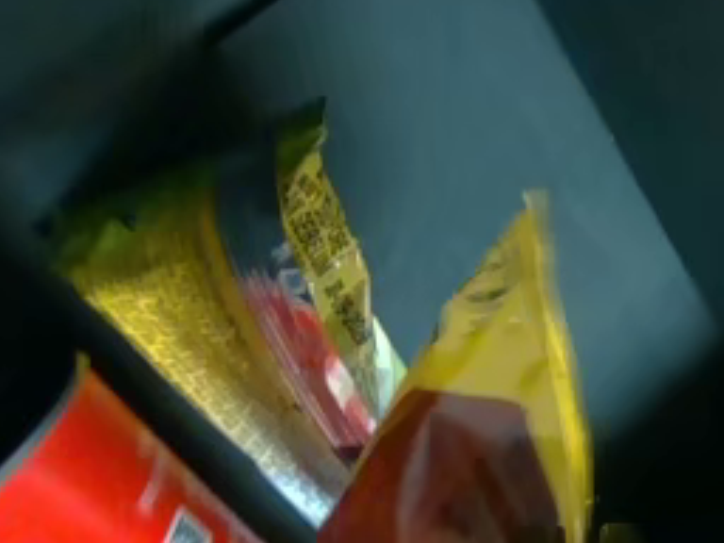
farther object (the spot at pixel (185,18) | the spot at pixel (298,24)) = the spot at pixel (298,24)
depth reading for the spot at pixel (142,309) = 16 cm
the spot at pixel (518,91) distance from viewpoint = 21 cm
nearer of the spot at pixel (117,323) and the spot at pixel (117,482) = the spot at pixel (117,482)
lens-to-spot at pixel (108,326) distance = 19 cm
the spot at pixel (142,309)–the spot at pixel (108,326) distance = 3 cm
